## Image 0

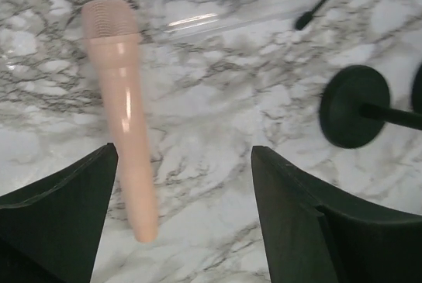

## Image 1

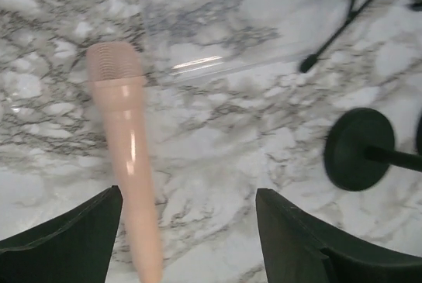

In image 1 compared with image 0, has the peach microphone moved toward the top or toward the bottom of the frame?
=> toward the bottom
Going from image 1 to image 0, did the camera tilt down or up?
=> down
